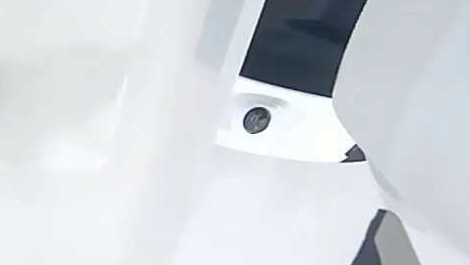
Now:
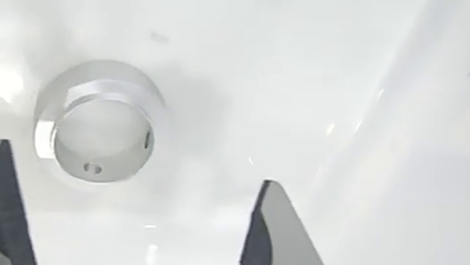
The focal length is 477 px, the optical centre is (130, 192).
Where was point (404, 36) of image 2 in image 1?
[138, 16]
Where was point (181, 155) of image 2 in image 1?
[1, 106]
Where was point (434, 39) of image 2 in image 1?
[160, 18]
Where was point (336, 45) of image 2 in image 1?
[93, 23]
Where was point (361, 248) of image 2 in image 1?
[160, 186]
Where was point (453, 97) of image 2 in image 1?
[189, 61]
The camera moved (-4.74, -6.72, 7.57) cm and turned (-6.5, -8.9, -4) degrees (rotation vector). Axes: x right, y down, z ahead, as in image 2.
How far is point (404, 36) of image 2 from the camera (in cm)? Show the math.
In image 1: (138, 16)
Lens distortion: too large to triangulate
Estimated depth ~ 16.9 cm
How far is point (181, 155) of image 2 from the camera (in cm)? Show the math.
In image 1: (1, 106)
Lens distortion: small
With the camera's turn undone = (1, 106) rotated by (6.5, 8.9, 4) degrees = (84, 46)
Shift in y = 46 - 155 = -109 px
Pixels from centre = 46 - 192 = -146 px
Depth = (focal length * move down - pixels from centre * move ahead) / shift = (477 * (-6.72) - (-146) * 7.57) / (-109) = (-3205.44 - (-1105.22)) / (-109) = -2100.22 / (-109) = 19.3 cm
